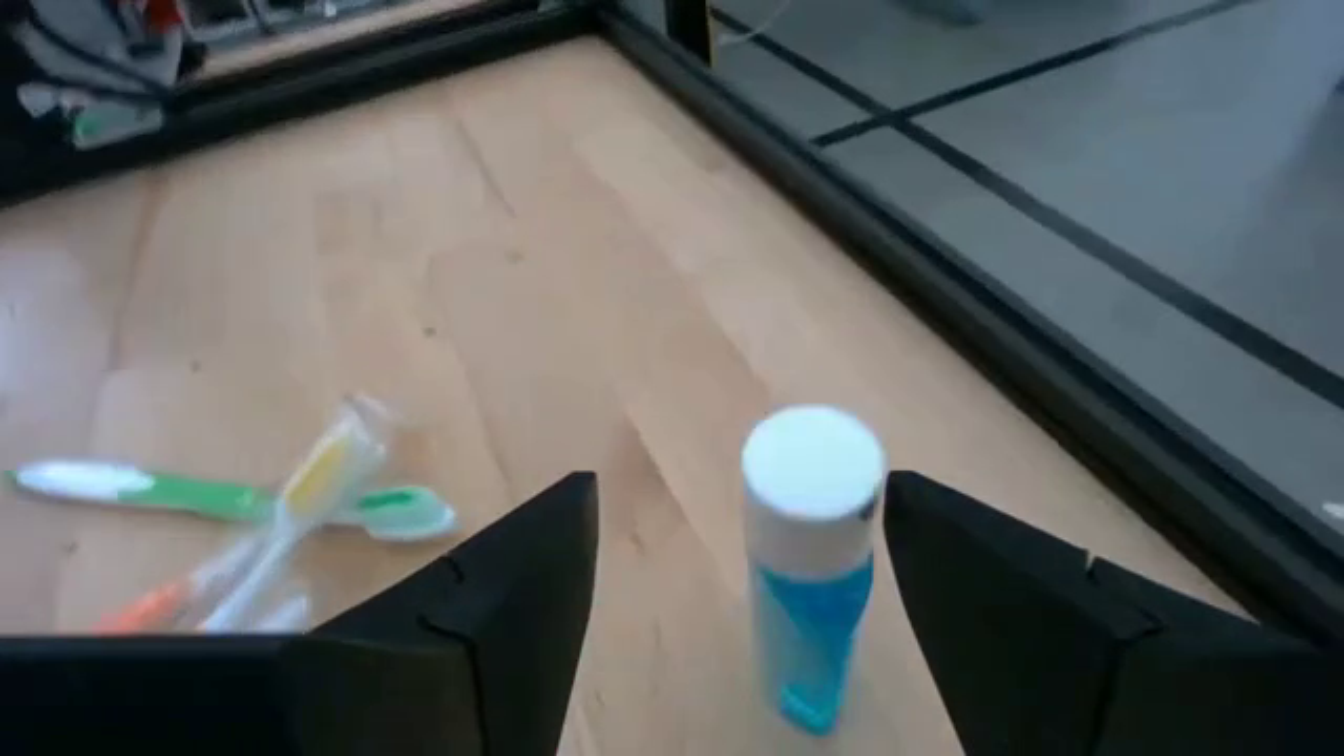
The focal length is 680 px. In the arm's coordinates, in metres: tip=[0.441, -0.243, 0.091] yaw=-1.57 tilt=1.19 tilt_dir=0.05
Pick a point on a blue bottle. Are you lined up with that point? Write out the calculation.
Blue bottle: at (811, 565)
Spot straight below the gripper: (742, 518)
Error right in the picture: about 0.010 m
Error up in the picture: about -0.006 m
Picture right, in the arm's axes = (cos(yaw), sin(yaw)) = (cos(-1.57), sin(-1.57)) = (0.001, -1.000)
Picture up, in the arm's axes = (-sin(yaw), cos(yaw)) = (1.000, 0.001)
Move = error right * picture right + error up * picture up = 0.010 * (0.001, -1.000) + (-0.006) * (1.000, 0.001) = (-0.006, -0.010) m
Goal = tip + move = (0.441, -0.243) + (-0.006, -0.010) = (0.435, -0.253) m
Distance to move = sqrt((-0.006)^2 + (-0.010)^2) = 0.012 m
Lined up (within 0.02 m)? 0.012 < 0.02, so yes
